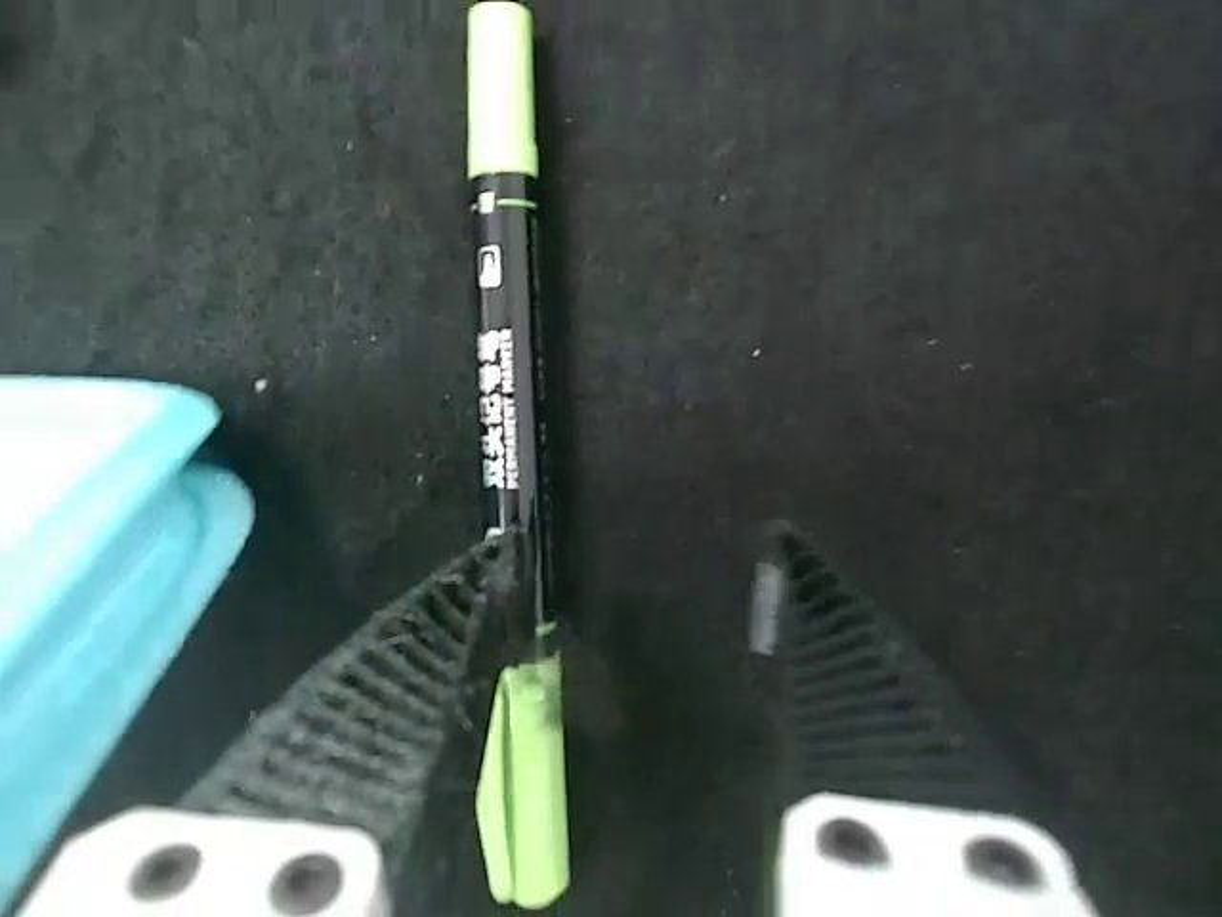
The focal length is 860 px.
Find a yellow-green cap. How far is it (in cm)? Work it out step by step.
Location: (503, 148)
Opposite edges: (468, 88), (533, 88)
Apparent size = 533 - 468 = 65 px
Actual size ~ 1.0 cm
Depth = focal length * actual size / apparent size = 860 * 1.0 / 65 = 13.2 cm
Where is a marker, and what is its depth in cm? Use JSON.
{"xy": [520, 797], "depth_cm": 13.4}
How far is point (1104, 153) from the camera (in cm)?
13.2
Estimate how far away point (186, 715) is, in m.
0.16
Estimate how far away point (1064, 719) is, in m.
0.14
